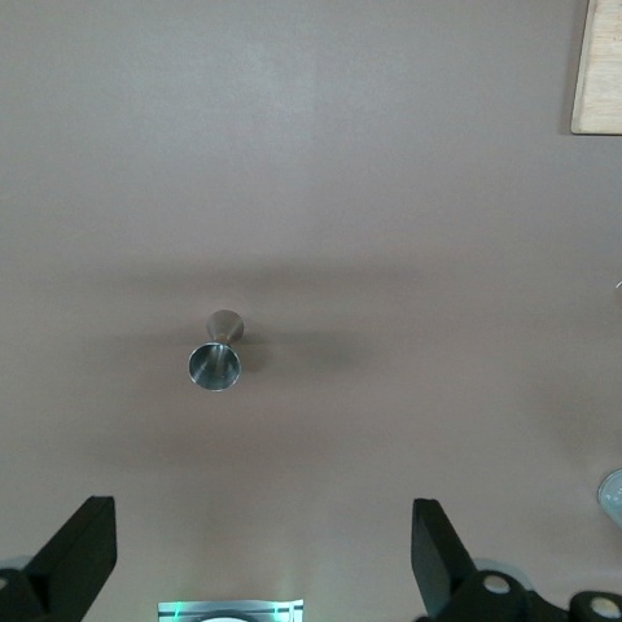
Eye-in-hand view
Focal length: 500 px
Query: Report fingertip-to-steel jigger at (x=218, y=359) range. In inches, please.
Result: 12.1 inches.
